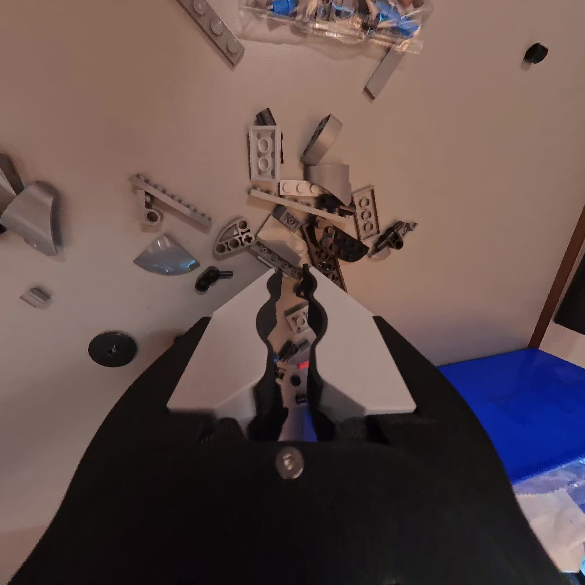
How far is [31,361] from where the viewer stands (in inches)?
5.40

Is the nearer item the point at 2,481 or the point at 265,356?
the point at 265,356

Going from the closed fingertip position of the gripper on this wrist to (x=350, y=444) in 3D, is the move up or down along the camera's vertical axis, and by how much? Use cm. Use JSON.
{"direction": "down", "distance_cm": 4.7}

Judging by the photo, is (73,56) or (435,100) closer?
(73,56)

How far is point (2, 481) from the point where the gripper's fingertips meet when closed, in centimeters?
23.3

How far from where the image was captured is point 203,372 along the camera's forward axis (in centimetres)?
7.2

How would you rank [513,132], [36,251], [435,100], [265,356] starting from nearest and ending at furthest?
[265,356], [36,251], [435,100], [513,132]

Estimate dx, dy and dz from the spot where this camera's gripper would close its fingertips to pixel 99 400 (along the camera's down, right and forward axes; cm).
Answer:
(8.4, -12.5, 0.5)

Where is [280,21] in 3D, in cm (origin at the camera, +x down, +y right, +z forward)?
(-12.3, -0.5, 11.2)

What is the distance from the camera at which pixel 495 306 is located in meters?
0.233

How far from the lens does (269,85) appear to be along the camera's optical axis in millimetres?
120

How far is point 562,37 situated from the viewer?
0.494 ft

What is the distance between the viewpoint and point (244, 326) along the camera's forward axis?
0.089 metres

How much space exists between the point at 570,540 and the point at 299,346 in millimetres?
178

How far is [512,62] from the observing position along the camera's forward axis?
0.148 metres

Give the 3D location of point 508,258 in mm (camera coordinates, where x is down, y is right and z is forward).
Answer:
(-29, 187, 213)

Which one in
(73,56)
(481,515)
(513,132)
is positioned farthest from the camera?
(513,132)

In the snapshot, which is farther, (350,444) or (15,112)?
(15,112)

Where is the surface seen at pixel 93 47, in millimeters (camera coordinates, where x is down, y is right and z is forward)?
(-99, -80, 99)

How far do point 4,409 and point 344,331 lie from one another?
20.1 centimetres

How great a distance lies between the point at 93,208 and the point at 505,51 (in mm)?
246

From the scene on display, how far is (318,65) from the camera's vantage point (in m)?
0.122

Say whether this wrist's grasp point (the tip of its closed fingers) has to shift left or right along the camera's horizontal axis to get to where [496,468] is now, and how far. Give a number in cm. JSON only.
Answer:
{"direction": "right", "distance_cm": 4.3}

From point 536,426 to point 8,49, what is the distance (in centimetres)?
33.8

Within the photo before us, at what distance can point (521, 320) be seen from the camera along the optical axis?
0.252 meters

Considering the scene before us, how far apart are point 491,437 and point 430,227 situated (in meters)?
0.145

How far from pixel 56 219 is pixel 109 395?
4.31 inches
